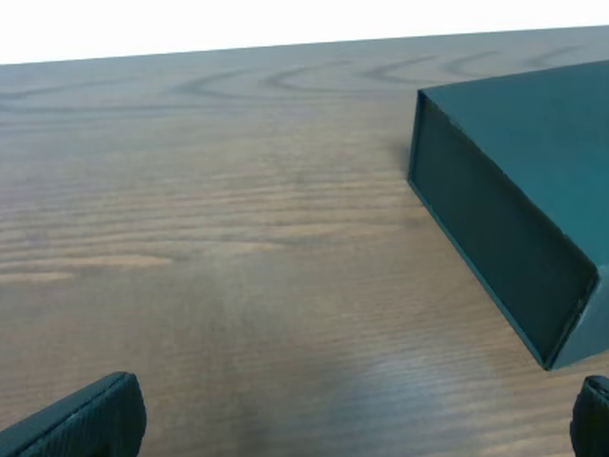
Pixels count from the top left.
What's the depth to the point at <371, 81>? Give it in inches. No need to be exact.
Roughly 20 inches.
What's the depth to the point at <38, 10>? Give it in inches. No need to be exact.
Roughly 21 inches.
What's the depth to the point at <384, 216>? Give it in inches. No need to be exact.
Roughly 14 inches.
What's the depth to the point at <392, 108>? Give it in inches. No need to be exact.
Roughly 18 inches.
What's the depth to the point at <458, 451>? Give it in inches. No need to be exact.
Roughly 9 inches.
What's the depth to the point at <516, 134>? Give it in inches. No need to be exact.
Roughly 11 inches.
